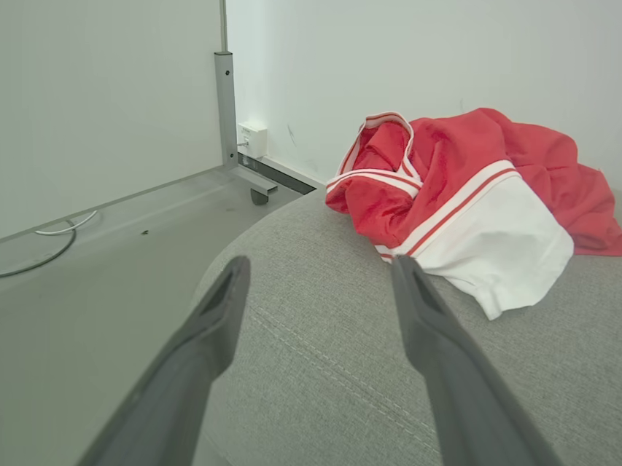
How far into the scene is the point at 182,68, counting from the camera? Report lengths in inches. 33 inches from the camera.
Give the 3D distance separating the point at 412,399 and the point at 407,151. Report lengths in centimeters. They're about 20 centimeters apart.
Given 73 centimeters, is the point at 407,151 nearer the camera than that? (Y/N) Y
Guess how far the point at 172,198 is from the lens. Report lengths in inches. 41 inches or so.
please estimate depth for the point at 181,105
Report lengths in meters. I'd say 0.86 meters.
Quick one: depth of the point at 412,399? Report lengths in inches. The depth is 8 inches.
